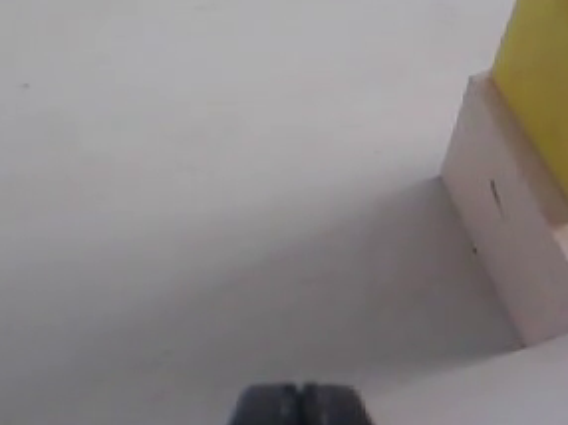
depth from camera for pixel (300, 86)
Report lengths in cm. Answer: 42.7cm
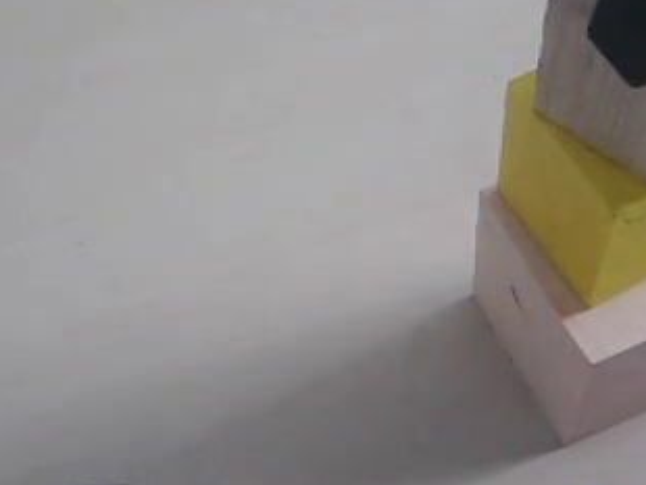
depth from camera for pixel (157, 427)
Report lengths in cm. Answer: 42.7cm
